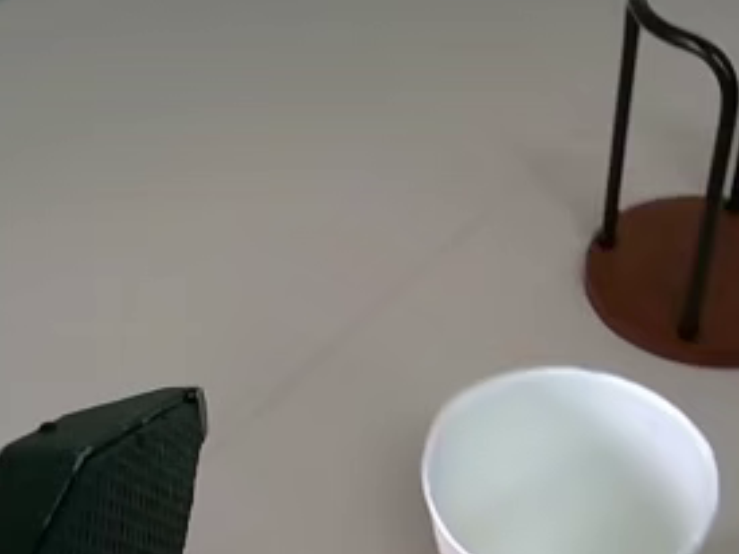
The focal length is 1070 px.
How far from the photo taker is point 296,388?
40.0 cm

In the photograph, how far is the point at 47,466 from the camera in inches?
2.98

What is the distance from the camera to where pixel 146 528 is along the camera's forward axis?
8.8 cm

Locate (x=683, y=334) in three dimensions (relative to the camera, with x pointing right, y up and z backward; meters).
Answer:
(0.118, -0.022, -0.389)

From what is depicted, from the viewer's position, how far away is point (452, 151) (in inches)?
20.15

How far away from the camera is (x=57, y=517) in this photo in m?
0.07

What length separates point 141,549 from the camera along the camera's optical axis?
0.283 feet

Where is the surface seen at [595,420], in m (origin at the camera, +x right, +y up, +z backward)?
(0.059, -0.037, -0.270)

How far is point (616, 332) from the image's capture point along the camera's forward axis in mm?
403

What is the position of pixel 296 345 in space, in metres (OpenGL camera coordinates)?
(-0.028, -0.027, -0.418)

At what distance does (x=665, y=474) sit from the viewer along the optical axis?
0.26 meters

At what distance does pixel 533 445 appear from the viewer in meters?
0.28
